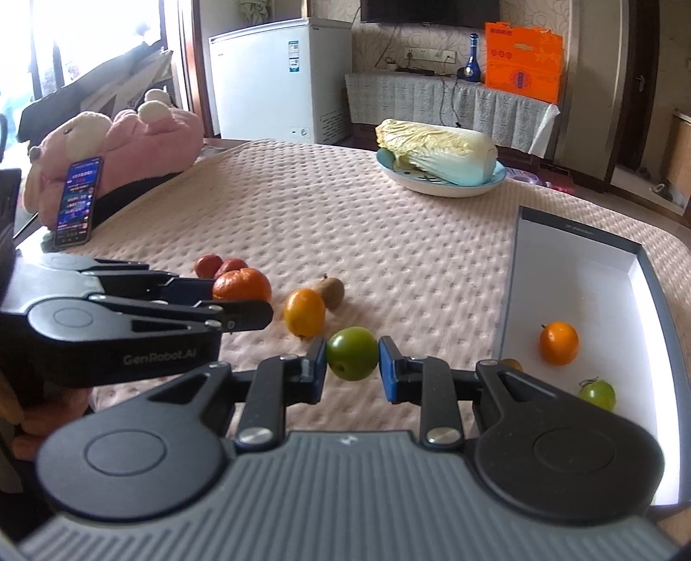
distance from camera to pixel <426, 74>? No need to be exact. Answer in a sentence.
In this image, the depth of pixel <426, 74> is roughly 6 feet.
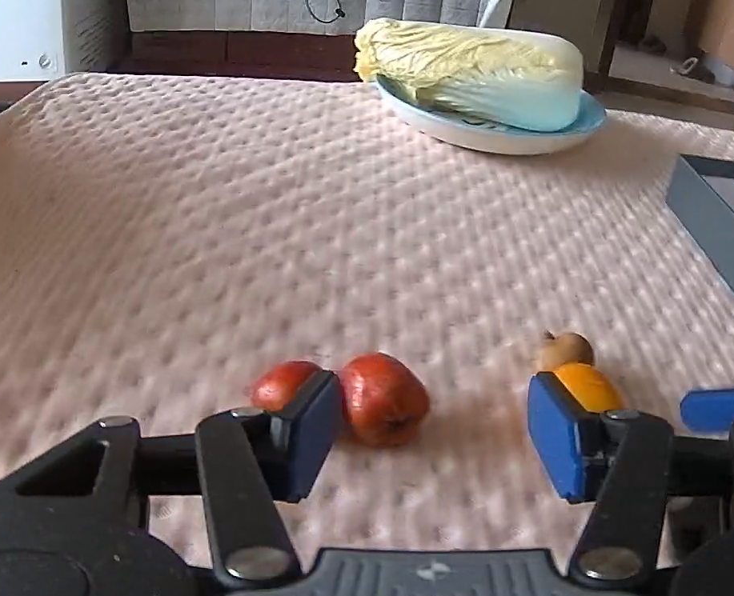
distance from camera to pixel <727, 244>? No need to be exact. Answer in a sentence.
In this image, the depth of pixel <727, 244> is roughly 1 foot.
